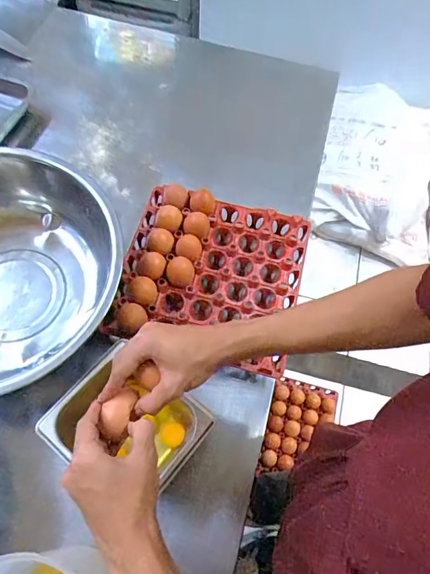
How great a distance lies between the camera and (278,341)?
439 mm

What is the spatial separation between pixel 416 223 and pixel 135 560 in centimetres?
154.6

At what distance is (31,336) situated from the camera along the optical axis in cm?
68.1

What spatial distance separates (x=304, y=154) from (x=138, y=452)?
1.22m

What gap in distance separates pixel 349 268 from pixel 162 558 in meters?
1.44

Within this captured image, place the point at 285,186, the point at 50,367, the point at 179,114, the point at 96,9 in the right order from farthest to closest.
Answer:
the point at 96,9 → the point at 285,186 → the point at 179,114 → the point at 50,367

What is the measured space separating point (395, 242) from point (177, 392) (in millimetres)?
1344

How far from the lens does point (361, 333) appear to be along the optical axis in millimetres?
425

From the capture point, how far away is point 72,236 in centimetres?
70.6

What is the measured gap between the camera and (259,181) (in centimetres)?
149.9

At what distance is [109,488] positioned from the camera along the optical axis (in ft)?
1.25

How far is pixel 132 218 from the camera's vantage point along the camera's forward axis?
78.8 cm

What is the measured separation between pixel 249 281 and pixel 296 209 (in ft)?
3.21

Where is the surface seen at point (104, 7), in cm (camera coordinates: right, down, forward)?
(-46.1, -116.4, 178.6)

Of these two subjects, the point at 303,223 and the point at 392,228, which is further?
the point at 392,228

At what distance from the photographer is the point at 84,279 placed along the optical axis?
0.69 m

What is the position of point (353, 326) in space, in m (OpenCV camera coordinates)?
(0.138, 0.040, 0.425)

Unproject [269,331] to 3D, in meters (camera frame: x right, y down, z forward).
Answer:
(0.056, 0.046, 0.440)

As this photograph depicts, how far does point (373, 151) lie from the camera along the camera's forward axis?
5.251 ft

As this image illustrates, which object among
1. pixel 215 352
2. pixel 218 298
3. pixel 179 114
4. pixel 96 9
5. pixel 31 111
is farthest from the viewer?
pixel 96 9

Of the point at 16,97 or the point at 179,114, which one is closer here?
the point at 16,97

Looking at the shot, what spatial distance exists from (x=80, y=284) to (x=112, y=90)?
0.86m
